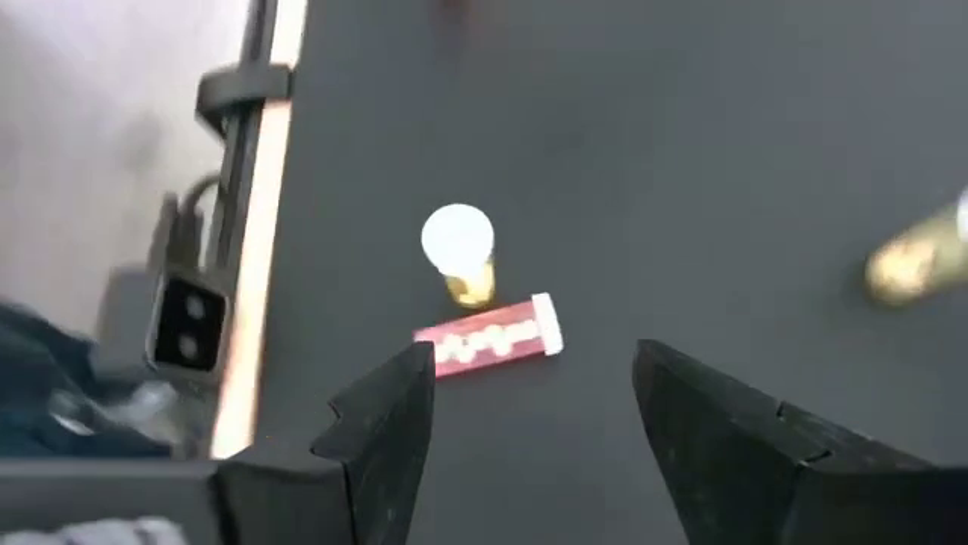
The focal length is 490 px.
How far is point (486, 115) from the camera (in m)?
0.277
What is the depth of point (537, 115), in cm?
27.4
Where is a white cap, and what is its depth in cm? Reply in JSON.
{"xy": [459, 232], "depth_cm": 18.6}
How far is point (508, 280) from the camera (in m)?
0.243
